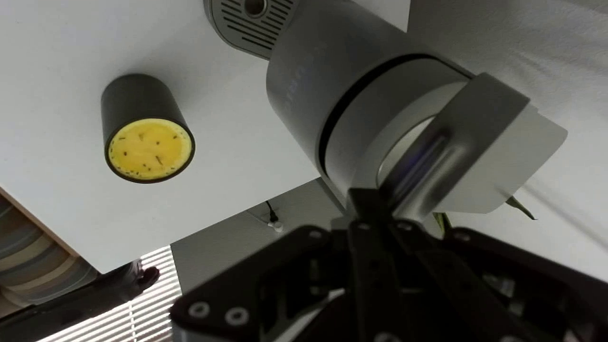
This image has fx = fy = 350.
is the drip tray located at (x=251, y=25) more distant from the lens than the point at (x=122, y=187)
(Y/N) N.
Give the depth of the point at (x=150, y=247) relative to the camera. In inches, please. I'd say 24.7 inches.
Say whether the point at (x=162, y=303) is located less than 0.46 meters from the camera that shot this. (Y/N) N.
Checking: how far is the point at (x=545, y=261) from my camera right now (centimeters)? It's about 10.8 centimeters away.
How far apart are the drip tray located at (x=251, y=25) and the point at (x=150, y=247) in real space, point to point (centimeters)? About 43.1 centimeters, straight-line.
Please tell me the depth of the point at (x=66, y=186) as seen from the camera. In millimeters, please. The camera is 477 millimeters from the point at (x=66, y=186).
